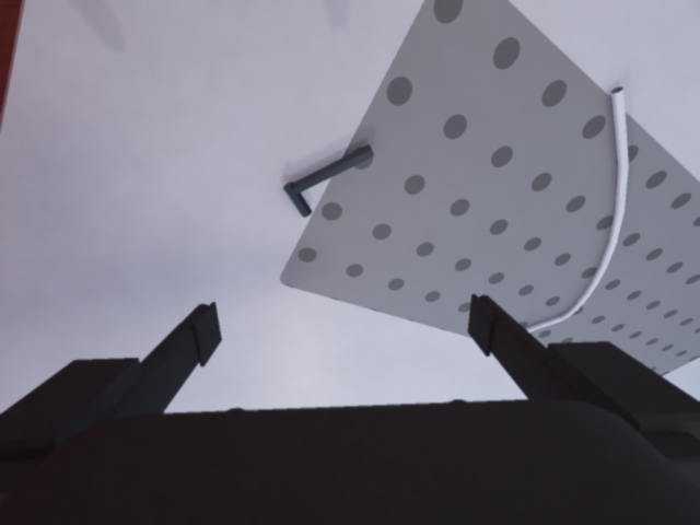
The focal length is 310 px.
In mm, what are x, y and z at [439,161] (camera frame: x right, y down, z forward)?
(62, -70, 213)

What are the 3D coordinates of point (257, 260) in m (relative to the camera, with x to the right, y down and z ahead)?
(-0.075, -0.001, 0.249)

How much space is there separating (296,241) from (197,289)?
9.8 centimetres

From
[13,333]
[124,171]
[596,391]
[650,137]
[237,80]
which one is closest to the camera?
[596,391]

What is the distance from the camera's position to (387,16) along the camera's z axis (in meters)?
0.159

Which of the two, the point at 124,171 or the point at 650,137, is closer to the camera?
the point at 124,171

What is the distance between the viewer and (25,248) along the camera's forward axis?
21.7 cm

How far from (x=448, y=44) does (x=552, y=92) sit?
0.254 ft

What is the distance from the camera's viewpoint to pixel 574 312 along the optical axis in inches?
13.87

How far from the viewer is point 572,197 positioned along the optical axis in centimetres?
24.7

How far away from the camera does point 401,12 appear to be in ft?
0.519

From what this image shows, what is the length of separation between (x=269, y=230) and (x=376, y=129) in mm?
105

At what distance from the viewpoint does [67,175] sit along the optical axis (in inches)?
7.45

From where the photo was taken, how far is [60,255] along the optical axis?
224 mm

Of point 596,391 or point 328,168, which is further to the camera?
point 328,168

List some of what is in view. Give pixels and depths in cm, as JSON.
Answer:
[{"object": "hex key", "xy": [323, 176], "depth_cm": 20.2}]

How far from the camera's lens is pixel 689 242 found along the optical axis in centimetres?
29.9

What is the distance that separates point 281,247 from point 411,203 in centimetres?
10.7
